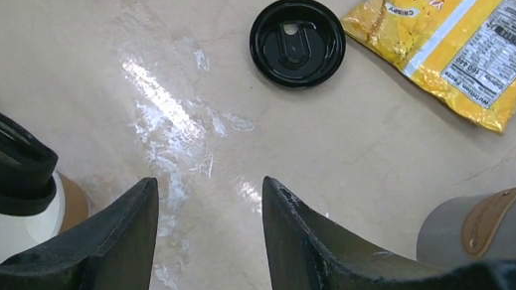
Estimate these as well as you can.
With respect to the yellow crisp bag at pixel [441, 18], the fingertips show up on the left side of the frame.
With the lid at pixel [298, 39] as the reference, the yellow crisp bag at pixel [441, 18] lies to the right in the picture.
